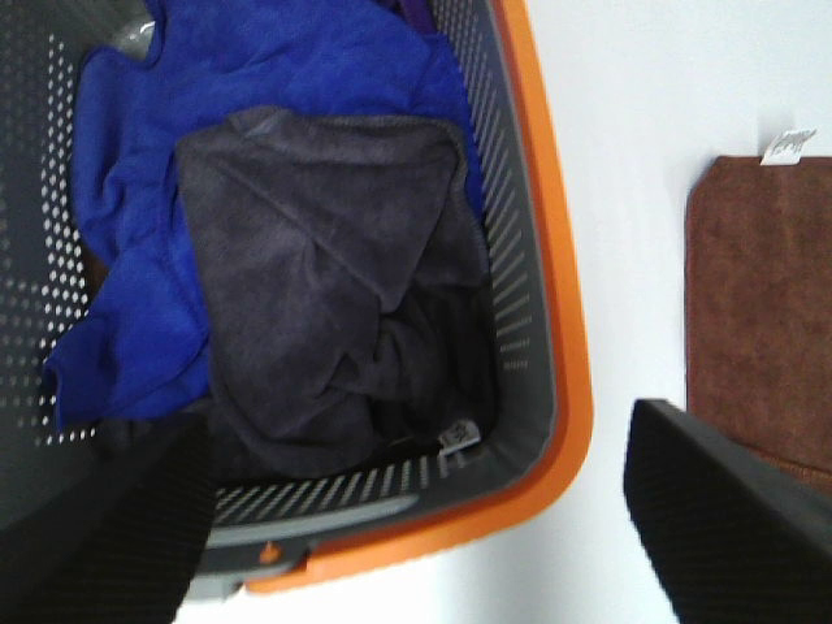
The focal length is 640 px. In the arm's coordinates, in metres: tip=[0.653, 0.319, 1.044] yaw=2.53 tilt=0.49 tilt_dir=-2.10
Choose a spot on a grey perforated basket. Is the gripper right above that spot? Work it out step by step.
Grey perforated basket: pixel (515, 471)
Going straight down, the gripper lands at: (422, 391)
Error right in the picture ≈ 0.040 m
Error up in the picture ≈ -0.027 m
Picture right, in the arm's axes = (cos(yaw), sin(yaw)) = (cos(2.53), sin(2.53)) = (-0.819, 0.574)
Picture up, in the arm's axes = (-sin(yaw), cos(yaw)) = (-0.574, -0.819)
Move = error right * picture right + error up * picture up = 0.040 * (-0.819, 0.574) + (-0.027) * (-0.574, -0.819) = (-0.017, 0.045) m
Target = tip + move = (0.653, 0.319) + (-0.017, 0.045) = (0.636, 0.364) m
Distance to move = sqrt((-0.017)^2 + 0.045^2) = 0.048 m
Lined up (within 0.02 m)? 0.048 >= 0.02, so no
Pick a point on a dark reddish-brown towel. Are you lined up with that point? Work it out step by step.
Dark reddish-brown towel: pixel (758, 230)
Going straight down, the gripper lands at: (422, 391)
Error right in the picture ≈ 0.229 m
Error up in the picture ≈ 0.111 m
Picture right, in the arm's axes = (cos(yaw), sin(yaw)) = (cos(2.53), sin(2.53)) = (-0.819, 0.574)
Picture up, in the arm's axes = (-sin(yaw), cos(yaw)) = (-0.574, -0.819)
Move = error right * picture right + error up * picture up = 0.229 * (-0.819, 0.574) + 0.111 * (-0.574, -0.819) = (-0.251, 0.041) m
Target = tip + move = (0.653, 0.319) + (-0.251, 0.041) = (0.402, 0.360) m
Distance to move = sqrt((-0.251)^2 + 0.041^2) = 0.254 m
Lined up (within 0.02 m)? 0.254 >= 0.02, so no
